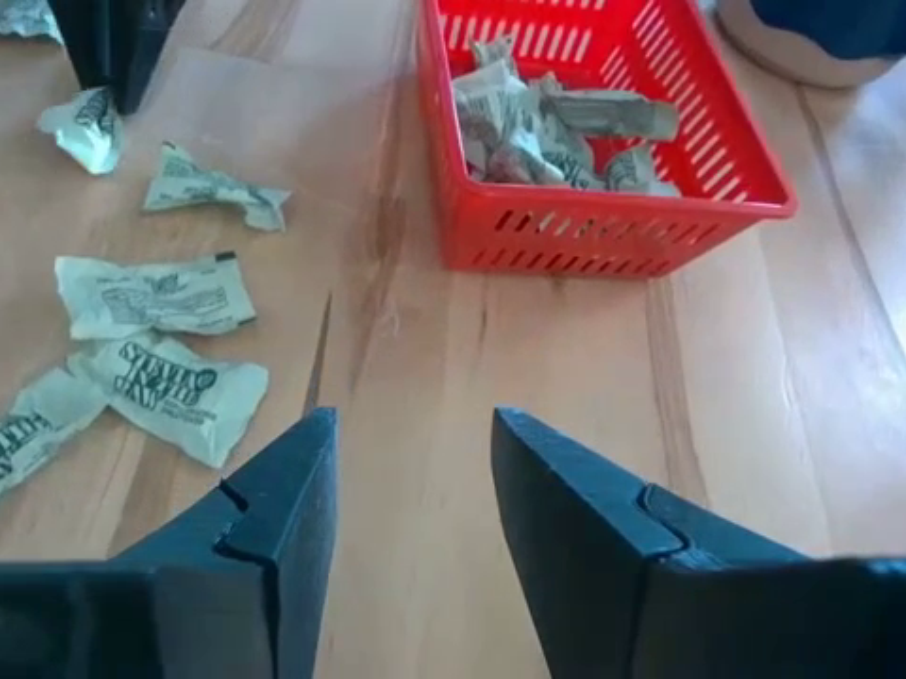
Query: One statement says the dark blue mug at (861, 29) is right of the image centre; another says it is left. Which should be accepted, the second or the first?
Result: the first
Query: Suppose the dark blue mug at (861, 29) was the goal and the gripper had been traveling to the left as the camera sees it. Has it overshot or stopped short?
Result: overshot
